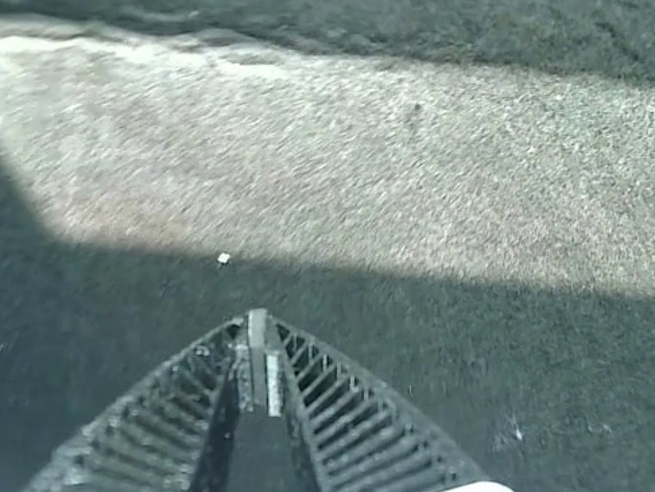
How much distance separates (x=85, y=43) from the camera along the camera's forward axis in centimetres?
21.5

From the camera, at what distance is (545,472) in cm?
24.9

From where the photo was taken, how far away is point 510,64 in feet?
0.72

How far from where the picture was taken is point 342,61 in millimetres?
218

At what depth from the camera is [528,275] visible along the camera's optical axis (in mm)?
234

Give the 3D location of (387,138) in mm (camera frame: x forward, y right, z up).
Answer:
(224, 22, 39)

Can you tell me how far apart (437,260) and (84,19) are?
0.502 feet

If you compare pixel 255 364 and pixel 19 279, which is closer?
pixel 255 364

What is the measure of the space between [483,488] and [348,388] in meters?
0.03

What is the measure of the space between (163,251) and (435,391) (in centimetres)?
11.9

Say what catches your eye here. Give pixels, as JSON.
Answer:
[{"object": "sunlit band", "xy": [372, 190]}]

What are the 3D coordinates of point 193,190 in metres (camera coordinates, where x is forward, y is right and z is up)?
(0.226, -0.050, 0.020)

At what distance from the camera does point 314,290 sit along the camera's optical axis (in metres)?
0.23

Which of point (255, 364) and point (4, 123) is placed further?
point (4, 123)

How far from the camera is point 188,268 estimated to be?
0.23 meters

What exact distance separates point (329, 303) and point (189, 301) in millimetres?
54

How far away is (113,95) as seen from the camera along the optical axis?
218mm
